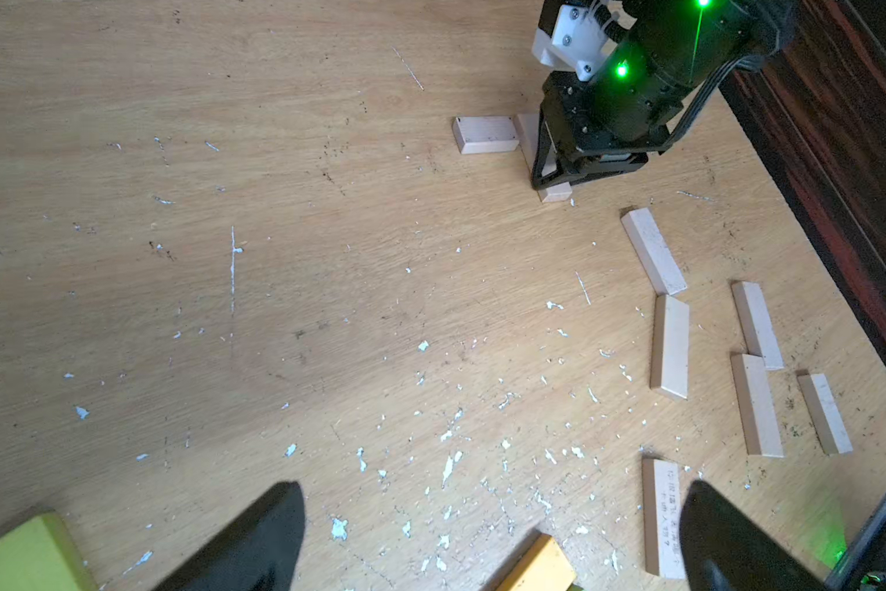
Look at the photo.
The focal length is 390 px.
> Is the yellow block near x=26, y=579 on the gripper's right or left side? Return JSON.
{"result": "left"}
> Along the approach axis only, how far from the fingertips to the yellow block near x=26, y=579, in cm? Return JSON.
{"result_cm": 3.8}
